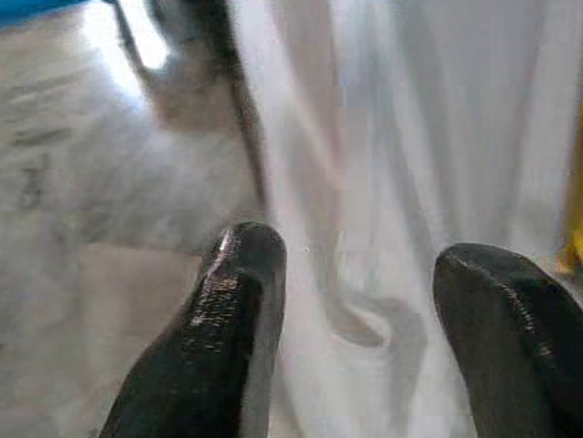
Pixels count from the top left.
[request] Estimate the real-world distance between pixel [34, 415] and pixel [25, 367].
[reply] Around 4.1 inches.
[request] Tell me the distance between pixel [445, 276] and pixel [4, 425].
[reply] Around 41.1 inches.
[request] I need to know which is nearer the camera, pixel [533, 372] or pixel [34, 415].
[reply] Pixel [533, 372].
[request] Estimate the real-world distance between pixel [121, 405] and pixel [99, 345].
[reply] Around 40.3 inches.
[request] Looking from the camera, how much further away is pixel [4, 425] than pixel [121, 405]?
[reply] Around 34.2 inches.
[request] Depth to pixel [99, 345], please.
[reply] Around 39.5 inches.
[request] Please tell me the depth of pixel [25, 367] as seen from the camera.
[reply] Around 39.3 inches.
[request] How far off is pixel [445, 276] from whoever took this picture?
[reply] Around 3.6 inches.
